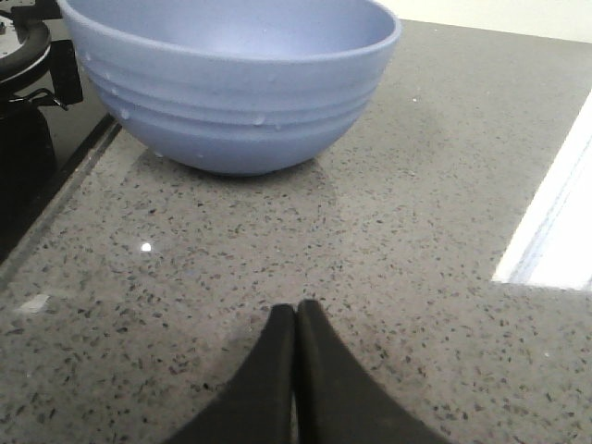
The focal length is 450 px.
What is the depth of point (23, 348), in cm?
13.9
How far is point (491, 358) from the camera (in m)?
0.16
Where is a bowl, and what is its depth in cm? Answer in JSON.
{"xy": [233, 87], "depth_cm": 15.8}
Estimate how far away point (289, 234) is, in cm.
19.5
